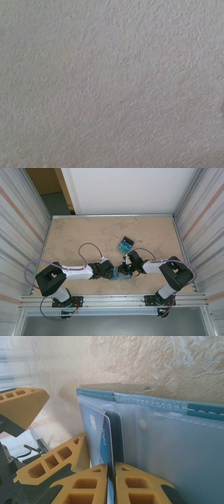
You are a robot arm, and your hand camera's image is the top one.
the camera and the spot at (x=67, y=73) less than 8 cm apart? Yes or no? No.
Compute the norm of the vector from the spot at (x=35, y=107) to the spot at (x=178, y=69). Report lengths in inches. 2.0 in.
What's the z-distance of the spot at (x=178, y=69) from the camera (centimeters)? 10.1 cm.
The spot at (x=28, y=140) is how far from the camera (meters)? 0.107 m.
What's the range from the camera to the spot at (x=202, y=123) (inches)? 3.8 in.
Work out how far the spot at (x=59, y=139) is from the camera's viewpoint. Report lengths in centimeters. 10.5 cm.
